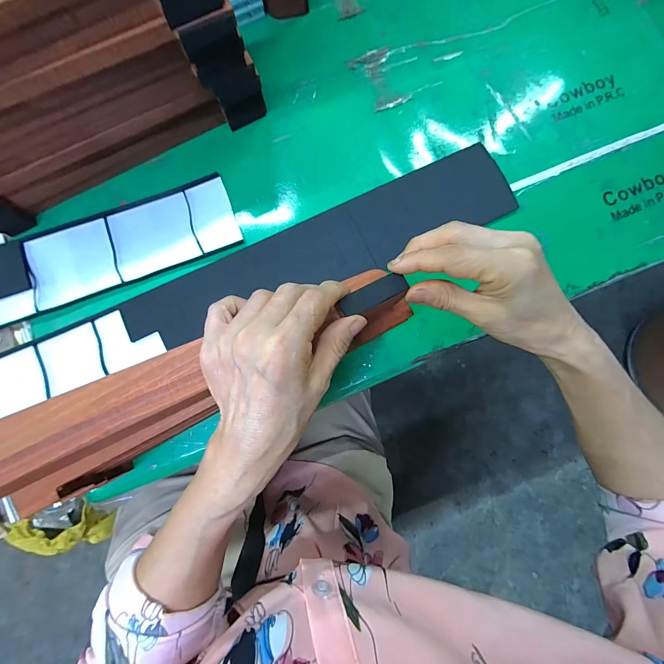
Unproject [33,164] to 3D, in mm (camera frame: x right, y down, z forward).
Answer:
(-316, -178, 342)

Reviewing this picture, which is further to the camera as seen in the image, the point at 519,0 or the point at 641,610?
the point at 519,0

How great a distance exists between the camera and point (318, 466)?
17.47 inches

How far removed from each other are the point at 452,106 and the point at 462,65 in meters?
0.065

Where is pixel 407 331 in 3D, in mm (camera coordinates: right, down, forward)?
(90, 0, 380)

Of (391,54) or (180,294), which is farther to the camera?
(391,54)

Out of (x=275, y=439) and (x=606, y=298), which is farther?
(x=606, y=298)

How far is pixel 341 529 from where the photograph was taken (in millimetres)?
378

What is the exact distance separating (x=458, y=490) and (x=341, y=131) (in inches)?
39.62

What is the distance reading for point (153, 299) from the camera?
0.370 metres

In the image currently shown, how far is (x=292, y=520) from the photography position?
1.216 feet

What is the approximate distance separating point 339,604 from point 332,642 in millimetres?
17

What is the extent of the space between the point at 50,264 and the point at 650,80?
0.801 meters

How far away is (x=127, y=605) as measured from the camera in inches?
7.85

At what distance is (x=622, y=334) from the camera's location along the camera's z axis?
107.5 cm

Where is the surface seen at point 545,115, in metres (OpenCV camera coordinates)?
(0.279, -0.282, 0.421)

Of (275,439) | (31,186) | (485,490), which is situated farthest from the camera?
(485,490)

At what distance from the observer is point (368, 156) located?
1.341ft

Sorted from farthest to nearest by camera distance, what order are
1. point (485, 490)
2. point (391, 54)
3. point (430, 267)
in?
1. point (485, 490)
2. point (391, 54)
3. point (430, 267)

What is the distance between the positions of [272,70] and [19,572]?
1.449m

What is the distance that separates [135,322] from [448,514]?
3.369ft

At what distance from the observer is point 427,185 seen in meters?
0.395

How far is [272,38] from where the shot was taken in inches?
17.18
